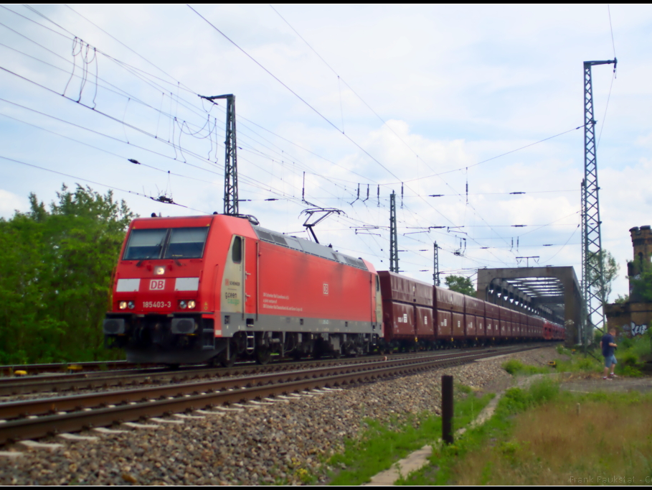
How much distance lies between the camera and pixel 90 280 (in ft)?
71.5

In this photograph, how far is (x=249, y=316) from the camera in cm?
1442

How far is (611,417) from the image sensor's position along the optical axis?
9.24m

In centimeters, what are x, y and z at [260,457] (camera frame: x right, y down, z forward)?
(-77, 251, 675)

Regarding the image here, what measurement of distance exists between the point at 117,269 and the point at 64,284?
9353mm

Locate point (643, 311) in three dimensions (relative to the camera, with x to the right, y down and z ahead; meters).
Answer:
(23.53, 4.92, 41.70)

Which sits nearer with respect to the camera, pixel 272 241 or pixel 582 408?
pixel 582 408

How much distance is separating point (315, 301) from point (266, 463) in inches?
460

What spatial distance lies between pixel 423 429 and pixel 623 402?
166 inches

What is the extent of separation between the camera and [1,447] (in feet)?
18.7

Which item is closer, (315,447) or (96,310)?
(315,447)

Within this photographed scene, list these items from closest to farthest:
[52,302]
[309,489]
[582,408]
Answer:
[309,489]
[582,408]
[52,302]

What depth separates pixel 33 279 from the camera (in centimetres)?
2098

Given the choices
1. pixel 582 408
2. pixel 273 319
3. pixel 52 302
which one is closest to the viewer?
pixel 582 408

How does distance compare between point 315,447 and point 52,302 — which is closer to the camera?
point 315,447

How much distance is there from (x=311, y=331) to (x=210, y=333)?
564 centimetres

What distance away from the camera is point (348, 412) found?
31.3 ft

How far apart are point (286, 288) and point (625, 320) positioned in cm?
3789

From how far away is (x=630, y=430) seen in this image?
8.31 metres

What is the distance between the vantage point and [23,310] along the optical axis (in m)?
20.2

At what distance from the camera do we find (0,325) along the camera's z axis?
2020cm

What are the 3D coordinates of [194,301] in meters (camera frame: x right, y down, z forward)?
(-2.90, 1.25, 12.65)

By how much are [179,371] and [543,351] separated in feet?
100
